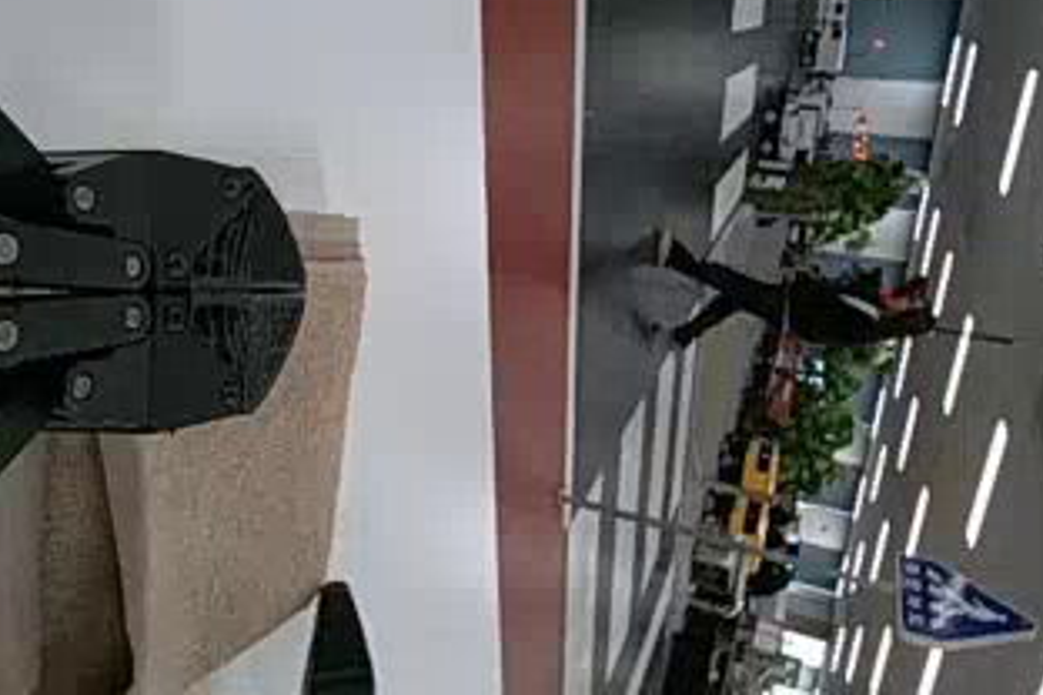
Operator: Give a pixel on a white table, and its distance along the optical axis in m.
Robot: 412,395, 0.47 m
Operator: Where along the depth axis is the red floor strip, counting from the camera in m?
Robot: About 2.86 m
